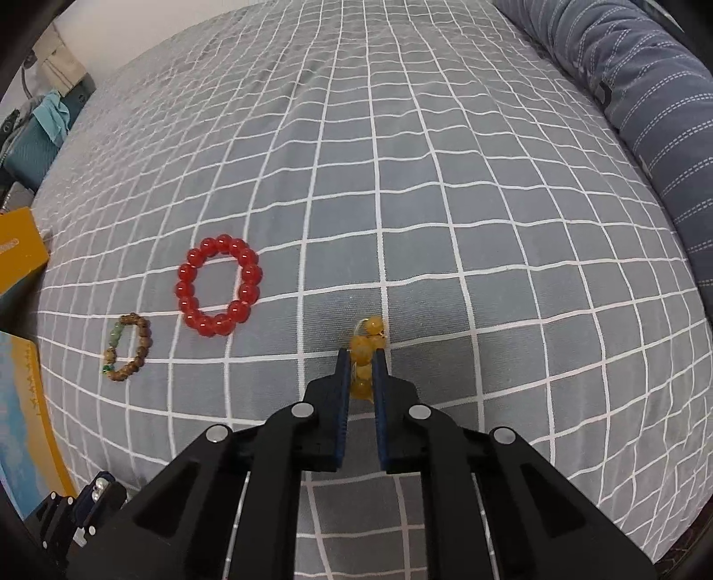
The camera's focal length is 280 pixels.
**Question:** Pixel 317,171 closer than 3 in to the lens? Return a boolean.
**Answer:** False

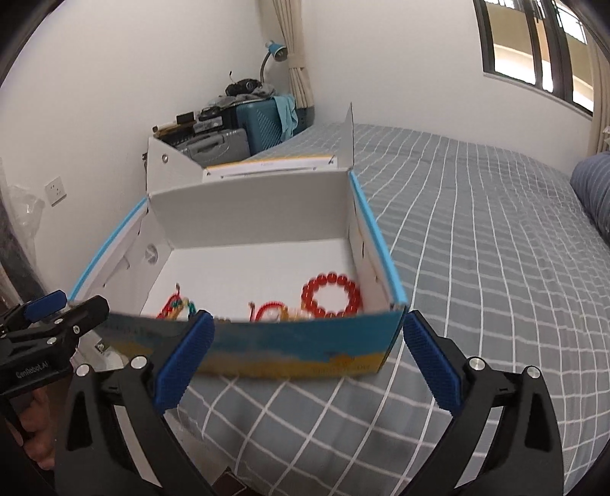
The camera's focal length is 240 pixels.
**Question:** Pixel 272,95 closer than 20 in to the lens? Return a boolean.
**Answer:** False

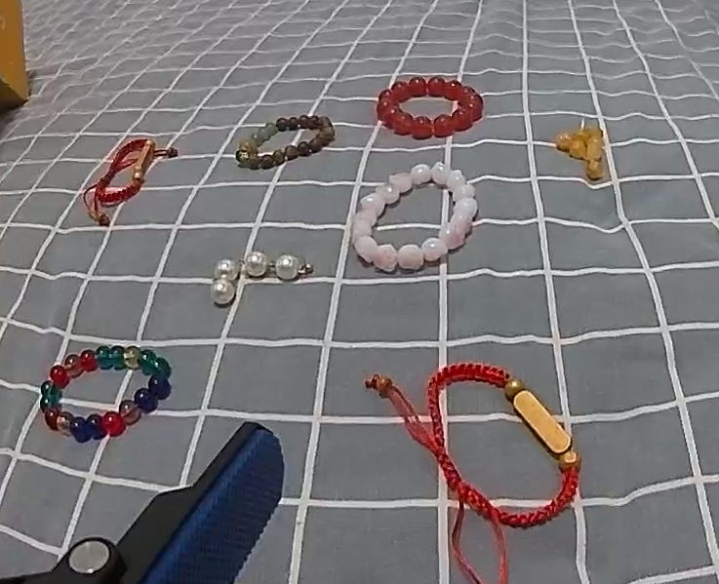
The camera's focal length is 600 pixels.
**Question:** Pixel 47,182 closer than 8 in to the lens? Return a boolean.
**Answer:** False

